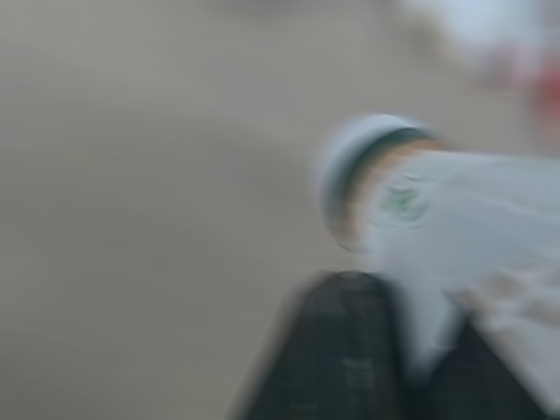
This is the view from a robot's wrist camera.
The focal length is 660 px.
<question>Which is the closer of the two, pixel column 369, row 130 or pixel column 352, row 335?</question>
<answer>pixel column 352, row 335</answer>
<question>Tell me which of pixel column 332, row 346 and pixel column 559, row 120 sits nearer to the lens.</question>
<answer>pixel column 332, row 346</answer>
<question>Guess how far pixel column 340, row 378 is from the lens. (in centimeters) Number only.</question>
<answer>6.4</answer>
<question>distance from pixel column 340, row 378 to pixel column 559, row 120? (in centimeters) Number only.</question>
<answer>25.3</answer>
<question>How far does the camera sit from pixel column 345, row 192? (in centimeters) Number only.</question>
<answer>10.8</answer>
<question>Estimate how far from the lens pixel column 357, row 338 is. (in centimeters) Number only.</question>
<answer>7.0</answer>
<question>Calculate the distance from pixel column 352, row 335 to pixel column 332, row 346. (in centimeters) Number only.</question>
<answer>0.3</answer>
